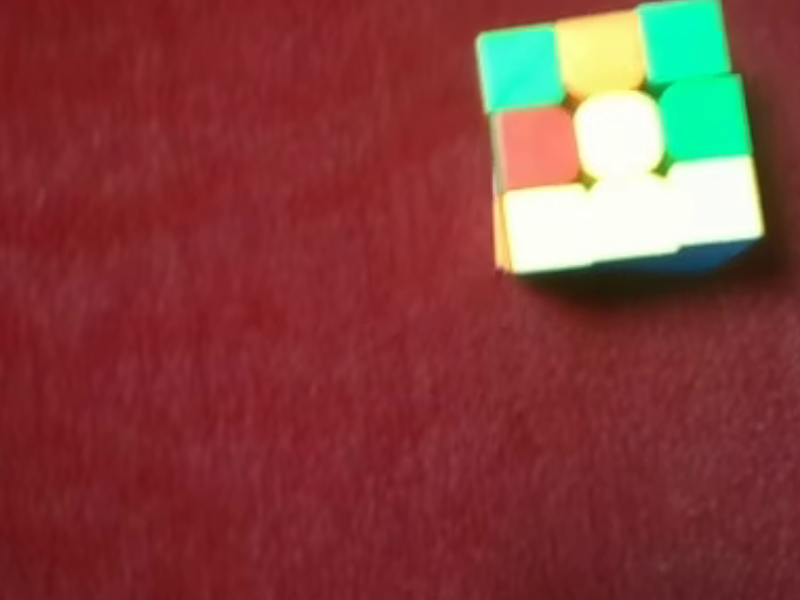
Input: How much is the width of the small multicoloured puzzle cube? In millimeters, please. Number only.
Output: 55
